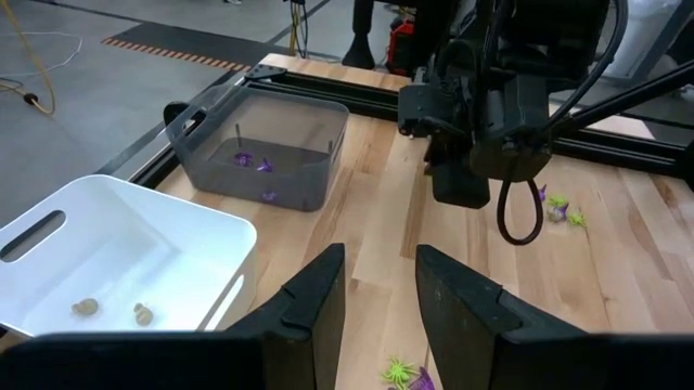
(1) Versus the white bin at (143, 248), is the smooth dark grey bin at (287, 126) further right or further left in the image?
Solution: right
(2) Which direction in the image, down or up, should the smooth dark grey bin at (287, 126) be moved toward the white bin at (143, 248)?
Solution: down
